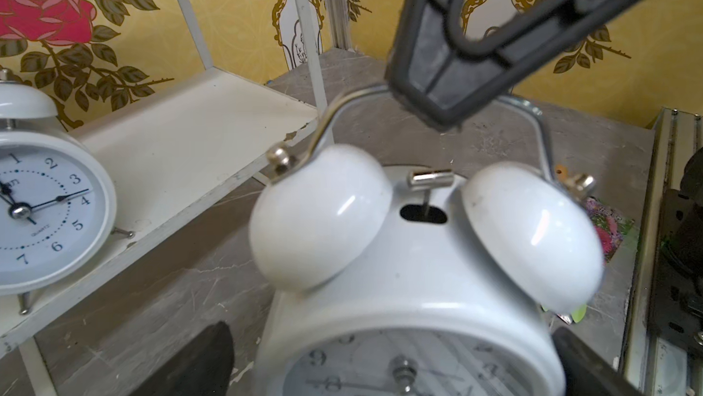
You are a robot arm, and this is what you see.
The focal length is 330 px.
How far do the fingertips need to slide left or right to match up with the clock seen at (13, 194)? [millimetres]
180 millimetres to the left

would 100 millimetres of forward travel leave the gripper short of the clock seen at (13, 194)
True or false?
False

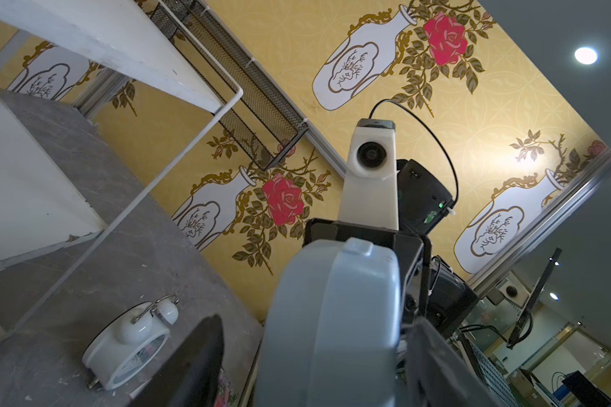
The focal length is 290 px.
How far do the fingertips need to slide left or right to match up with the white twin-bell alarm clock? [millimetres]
210 millimetres to the left

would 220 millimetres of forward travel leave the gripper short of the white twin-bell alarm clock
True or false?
False

